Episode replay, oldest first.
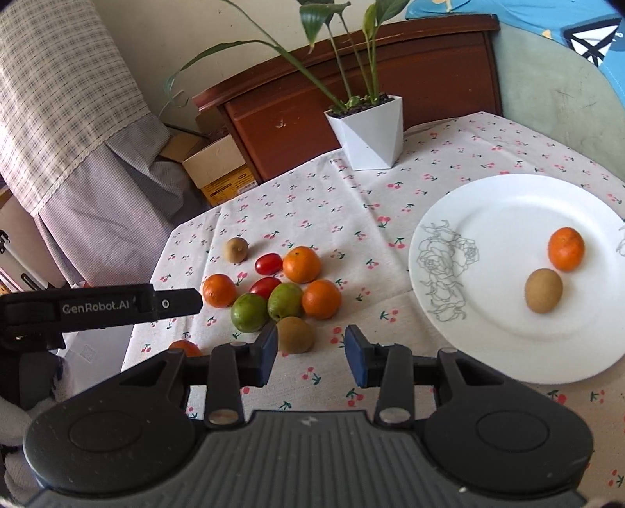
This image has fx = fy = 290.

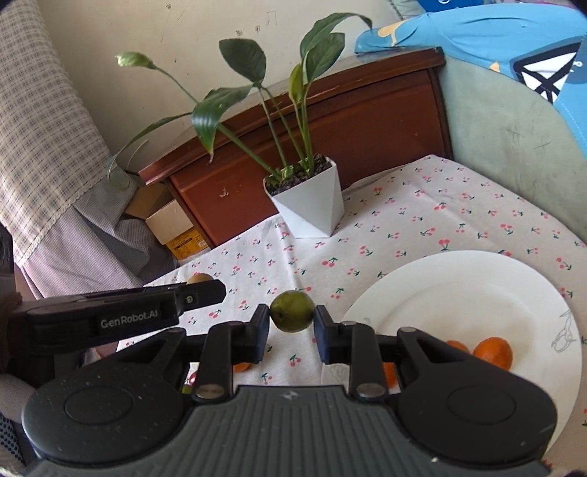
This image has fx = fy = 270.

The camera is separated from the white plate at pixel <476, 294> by 186 millimetres.
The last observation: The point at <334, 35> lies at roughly 274 millimetres from the camera.
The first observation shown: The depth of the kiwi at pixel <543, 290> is 132 millimetres.
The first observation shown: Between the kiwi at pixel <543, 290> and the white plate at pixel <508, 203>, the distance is 114 millimetres.
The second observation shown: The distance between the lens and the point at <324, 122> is 353 millimetres.
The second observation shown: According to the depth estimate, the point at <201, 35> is 548 millimetres from the camera.
